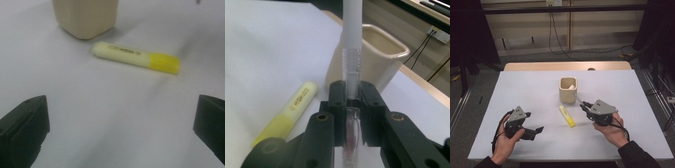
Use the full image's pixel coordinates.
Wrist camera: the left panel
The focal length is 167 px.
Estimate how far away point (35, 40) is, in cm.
25.7
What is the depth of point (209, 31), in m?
0.301
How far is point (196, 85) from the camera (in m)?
0.218
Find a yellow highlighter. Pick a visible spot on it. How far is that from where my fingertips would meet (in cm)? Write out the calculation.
Where the fingertips would meet: pixel (119, 103), depth: about 11.4 cm
Yellow highlighter: pixel (136, 58), depth: about 22.6 cm
Ahead = object depth - fingertip depth = 22.6 - 11.4 = 11.2 cm
Right of the fingertips: about 3.2 cm
Down from the fingertips: about -5.3 cm
Straight-line distance = sqrt(ahead^2 + right^2 + down^2) = sqrt(11.2^2 + 3.2^2 + (-5.3)^2) = 12.8 cm
